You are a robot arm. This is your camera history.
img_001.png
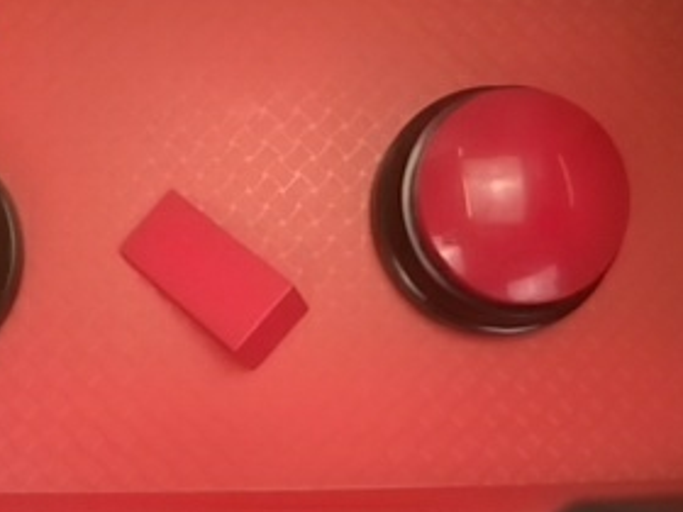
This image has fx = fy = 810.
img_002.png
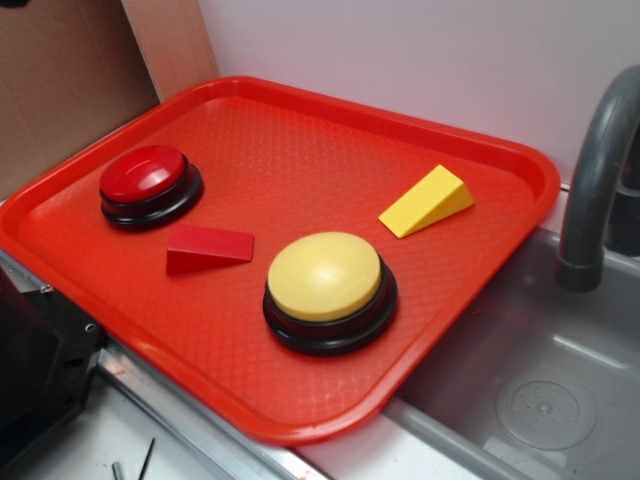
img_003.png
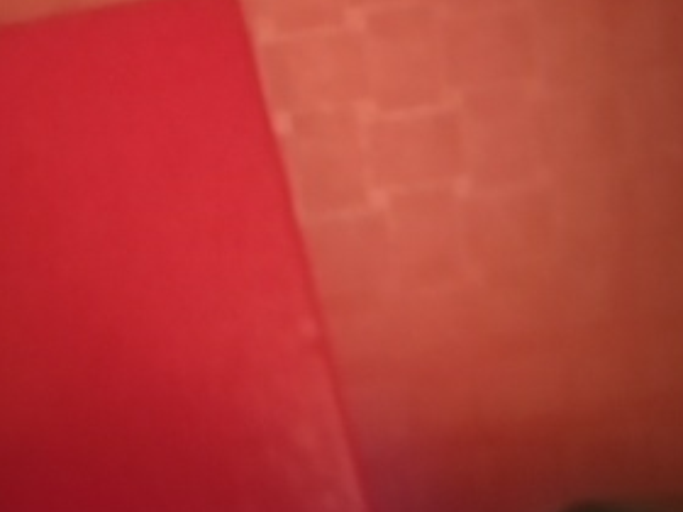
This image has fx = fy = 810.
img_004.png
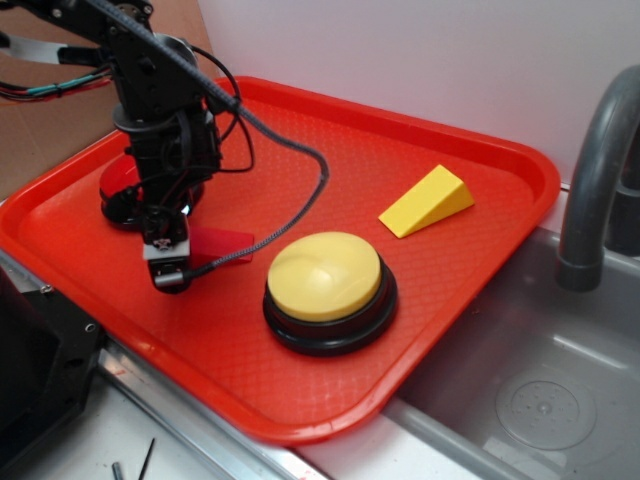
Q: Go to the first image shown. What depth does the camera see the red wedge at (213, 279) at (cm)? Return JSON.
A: {"estimate_cm": 26.7}
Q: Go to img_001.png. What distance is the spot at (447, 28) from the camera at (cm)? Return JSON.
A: {"estimate_cm": 30.9}
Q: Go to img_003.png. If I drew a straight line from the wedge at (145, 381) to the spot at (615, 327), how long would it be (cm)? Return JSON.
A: {"estimate_cm": 4.9}
